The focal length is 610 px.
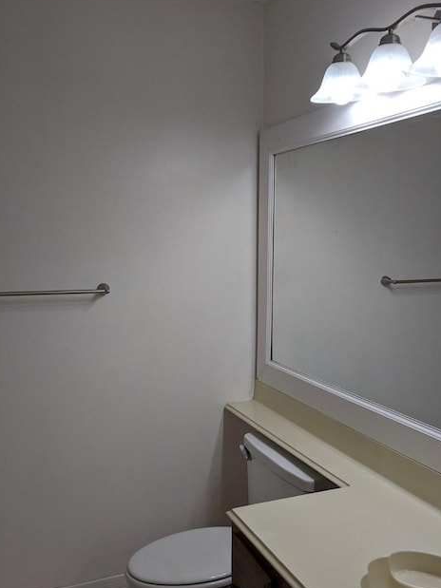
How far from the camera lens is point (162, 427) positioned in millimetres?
2390

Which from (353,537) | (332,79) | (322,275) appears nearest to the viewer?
(353,537)

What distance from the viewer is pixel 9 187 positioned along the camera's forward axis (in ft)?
6.98

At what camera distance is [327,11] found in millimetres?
2019

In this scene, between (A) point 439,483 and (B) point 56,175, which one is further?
(B) point 56,175

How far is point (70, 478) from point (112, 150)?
122 centimetres

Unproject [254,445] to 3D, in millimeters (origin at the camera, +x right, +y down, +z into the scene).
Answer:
(114, 512, 2021)

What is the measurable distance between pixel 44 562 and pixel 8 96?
1672 mm

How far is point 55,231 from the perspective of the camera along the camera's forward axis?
7.20 ft

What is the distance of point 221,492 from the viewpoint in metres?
2.50

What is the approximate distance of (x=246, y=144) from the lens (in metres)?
2.44

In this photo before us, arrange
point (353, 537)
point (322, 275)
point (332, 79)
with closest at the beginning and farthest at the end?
point (353, 537), point (332, 79), point (322, 275)

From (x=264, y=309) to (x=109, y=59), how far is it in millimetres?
1073

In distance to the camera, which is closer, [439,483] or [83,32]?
[439,483]

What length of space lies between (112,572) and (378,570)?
146 cm

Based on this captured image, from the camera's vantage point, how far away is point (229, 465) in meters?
2.49

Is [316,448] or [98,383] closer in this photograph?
[316,448]

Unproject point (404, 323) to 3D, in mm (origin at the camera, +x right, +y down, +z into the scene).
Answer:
(529, 85, 1727)

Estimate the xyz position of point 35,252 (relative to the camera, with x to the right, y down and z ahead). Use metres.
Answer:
(-0.64, -0.14, 2.17)

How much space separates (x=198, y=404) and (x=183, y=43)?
1.37m

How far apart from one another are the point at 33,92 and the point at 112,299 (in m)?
0.75

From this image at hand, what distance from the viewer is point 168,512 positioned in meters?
2.42

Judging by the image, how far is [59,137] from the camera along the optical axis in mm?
2183
